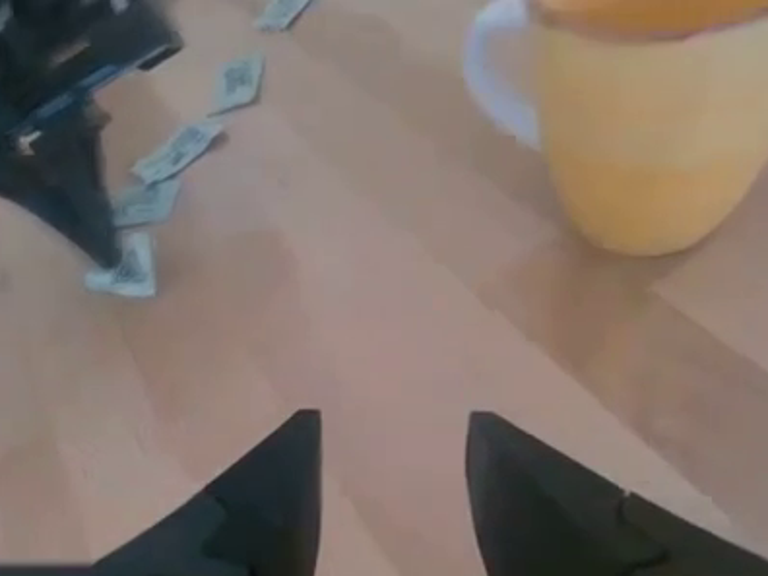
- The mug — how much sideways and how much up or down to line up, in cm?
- Right 8.1 cm; up 6.5 cm.
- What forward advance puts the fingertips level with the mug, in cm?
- 9.6 cm.
